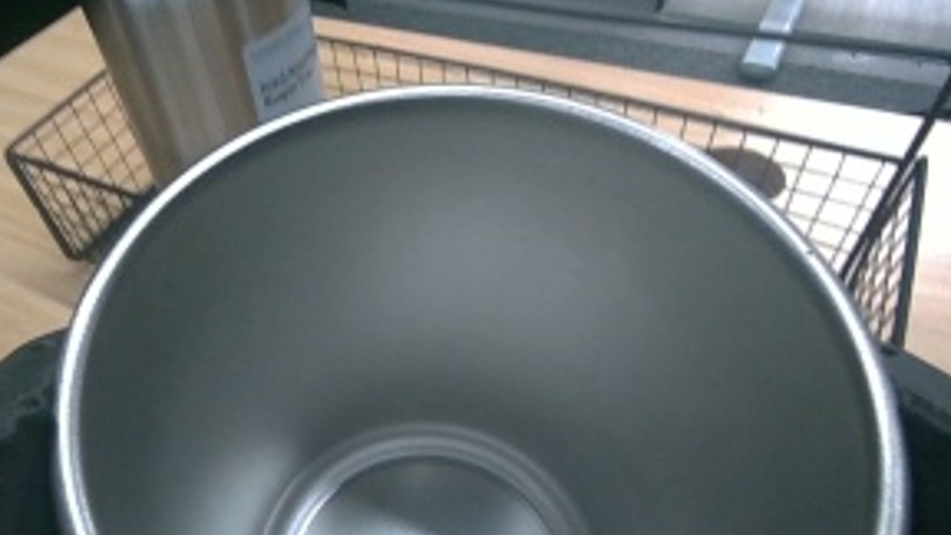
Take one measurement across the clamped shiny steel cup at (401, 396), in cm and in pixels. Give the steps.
Real span ≈ 7.9 cm
Edge pixels: (57, 396), (889, 396)
Apparent span = 889 − 57 = 832 px
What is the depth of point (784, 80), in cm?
148.4
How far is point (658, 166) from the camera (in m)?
0.085
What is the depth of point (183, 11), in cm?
25.3
